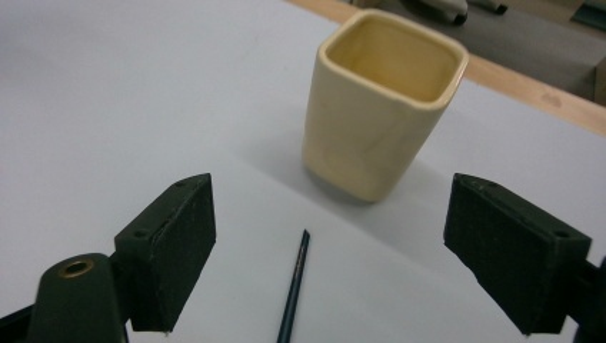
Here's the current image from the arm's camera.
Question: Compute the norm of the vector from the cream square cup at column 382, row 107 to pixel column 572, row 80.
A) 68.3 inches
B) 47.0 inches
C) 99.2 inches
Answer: A) 68.3 inches

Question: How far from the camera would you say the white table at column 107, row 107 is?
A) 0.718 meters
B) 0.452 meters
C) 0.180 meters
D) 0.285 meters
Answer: D) 0.285 meters

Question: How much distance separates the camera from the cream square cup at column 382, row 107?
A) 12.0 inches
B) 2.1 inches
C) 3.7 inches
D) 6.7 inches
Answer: D) 6.7 inches

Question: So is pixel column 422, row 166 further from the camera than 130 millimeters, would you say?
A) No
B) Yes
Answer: B) Yes

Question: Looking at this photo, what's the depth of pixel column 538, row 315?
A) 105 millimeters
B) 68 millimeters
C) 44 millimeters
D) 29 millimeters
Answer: B) 68 millimeters

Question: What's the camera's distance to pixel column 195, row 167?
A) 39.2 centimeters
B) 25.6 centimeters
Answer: B) 25.6 centimeters

